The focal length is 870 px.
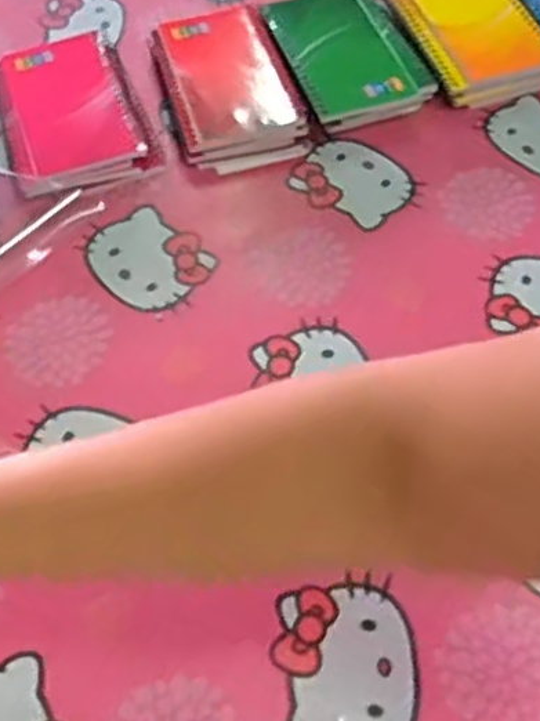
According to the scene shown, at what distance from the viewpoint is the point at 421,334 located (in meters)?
0.589

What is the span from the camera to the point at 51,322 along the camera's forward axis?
57.1cm

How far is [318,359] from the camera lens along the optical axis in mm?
573

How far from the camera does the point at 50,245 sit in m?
0.593

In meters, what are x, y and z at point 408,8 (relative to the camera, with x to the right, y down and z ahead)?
(0.115, -0.287, 0.685)

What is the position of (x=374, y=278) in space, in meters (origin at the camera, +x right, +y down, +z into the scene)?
(0.070, -0.058, 0.604)

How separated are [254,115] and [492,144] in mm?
183

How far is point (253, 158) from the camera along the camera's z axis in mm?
637

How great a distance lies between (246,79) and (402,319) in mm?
217

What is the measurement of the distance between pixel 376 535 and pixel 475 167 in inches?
14.87

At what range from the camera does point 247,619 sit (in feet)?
1.663

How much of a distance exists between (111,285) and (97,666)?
22.7 cm

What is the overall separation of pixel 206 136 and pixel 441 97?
188 mm

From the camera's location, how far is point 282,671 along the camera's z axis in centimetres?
49.8

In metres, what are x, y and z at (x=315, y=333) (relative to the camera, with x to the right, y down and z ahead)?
(0.028, -0.021, 0.581)

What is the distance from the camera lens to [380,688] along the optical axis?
19.65 inches

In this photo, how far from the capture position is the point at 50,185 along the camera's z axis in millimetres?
598
